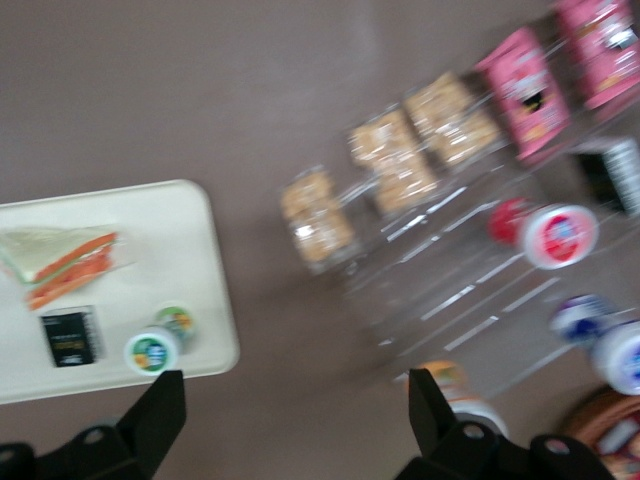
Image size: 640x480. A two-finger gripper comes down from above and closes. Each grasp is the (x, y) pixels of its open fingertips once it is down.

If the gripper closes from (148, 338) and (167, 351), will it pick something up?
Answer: No

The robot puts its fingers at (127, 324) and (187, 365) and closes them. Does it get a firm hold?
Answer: Yes

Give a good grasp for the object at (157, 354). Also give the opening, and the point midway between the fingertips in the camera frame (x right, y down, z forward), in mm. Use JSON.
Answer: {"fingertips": [[132, 326], [183, 362]], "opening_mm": 76, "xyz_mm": [-204, 128, 470]}

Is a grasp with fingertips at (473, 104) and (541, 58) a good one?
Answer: Yes

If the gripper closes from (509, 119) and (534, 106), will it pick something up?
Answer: No

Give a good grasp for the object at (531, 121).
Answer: [[488, 132], [556, 93]]

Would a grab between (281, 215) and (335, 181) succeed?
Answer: Yes

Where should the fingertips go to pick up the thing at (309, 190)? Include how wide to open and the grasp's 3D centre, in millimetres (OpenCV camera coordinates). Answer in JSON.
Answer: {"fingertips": [[286, 234], [348, 204]], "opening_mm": 84, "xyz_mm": [-9, -26, 472]}

